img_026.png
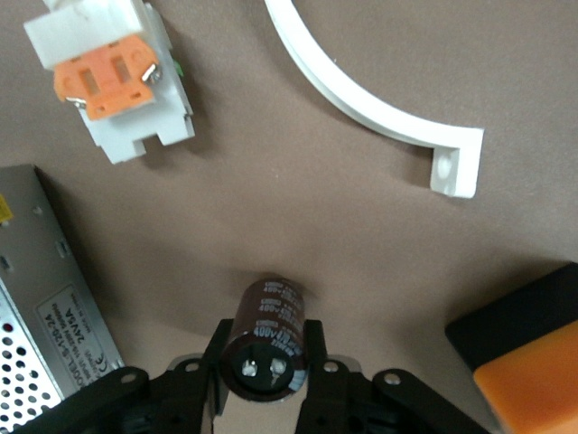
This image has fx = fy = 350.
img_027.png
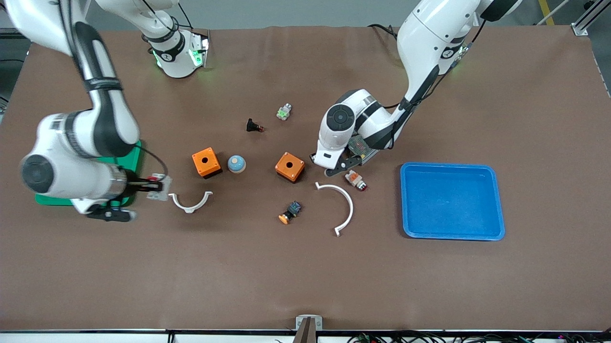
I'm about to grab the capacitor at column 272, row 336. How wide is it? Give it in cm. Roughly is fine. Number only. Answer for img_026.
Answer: 3
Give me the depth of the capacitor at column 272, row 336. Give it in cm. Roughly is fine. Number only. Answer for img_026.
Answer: 12
